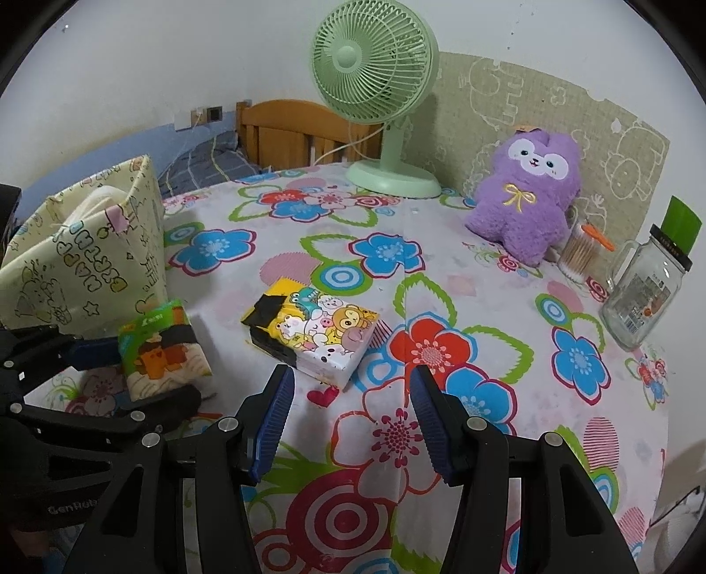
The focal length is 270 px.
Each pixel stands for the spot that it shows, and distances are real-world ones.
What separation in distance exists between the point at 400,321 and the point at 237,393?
0.405ft

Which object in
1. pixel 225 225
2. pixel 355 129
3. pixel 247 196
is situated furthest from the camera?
pixel 355 129

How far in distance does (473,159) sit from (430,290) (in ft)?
1.15

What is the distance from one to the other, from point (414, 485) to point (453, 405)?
6.1cm

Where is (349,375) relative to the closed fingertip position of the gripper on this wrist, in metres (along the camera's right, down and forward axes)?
(-0.002, 0.004, 0.018)

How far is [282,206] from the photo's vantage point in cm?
33.1

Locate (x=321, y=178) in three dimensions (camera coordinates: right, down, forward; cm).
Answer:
(-5.0, -21.3, 43.0)

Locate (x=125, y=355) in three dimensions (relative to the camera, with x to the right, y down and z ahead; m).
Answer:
(-0.128, 0.030, 0.114)

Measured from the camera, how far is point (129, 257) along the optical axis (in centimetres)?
12.1

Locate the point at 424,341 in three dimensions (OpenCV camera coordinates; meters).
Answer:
(0.052, 0.028, 0.186)

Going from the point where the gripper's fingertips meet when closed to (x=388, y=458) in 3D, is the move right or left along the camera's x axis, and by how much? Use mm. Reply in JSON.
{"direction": "right", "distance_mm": 19}

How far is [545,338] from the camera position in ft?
0.65

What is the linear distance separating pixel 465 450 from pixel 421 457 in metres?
0.07

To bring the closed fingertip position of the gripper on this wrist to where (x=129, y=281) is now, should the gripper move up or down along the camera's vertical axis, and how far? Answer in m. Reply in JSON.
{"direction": "up", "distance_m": 0.050}

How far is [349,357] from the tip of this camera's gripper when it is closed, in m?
0.01

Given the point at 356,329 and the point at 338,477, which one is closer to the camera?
the point at 338,477

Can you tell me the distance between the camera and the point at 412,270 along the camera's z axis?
0.25 meters

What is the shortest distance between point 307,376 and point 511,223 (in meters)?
0.29

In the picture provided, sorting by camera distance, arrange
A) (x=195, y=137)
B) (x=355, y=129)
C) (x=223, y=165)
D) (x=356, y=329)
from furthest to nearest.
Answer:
(x=195, y=137) > (x=223, y=165) > (x=355, y=129) > (x=356, y=329)

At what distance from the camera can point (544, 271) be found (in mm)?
286

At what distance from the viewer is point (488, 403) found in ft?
0.49

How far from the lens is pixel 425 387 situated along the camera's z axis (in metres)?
0.10

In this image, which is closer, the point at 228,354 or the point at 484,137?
the point at 228,354

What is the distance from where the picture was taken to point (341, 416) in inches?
5.54

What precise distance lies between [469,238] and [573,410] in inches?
9.52

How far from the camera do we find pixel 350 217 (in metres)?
0.32

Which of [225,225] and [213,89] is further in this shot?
[213,89]
